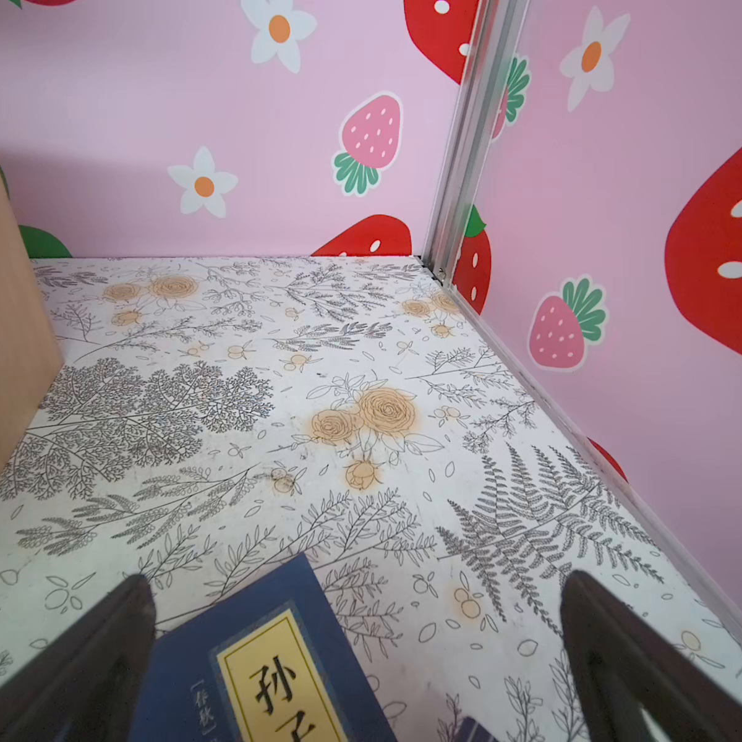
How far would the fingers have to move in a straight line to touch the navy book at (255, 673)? 9.0 centimeters
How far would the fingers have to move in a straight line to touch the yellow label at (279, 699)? 8.8 centimeters
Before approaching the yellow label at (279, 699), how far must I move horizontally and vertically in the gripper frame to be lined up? left: 2.7 centimeters and down: 8.1 centimeters
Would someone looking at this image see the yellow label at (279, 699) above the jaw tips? no
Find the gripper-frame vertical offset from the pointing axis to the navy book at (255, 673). down: 7.8 centimeters
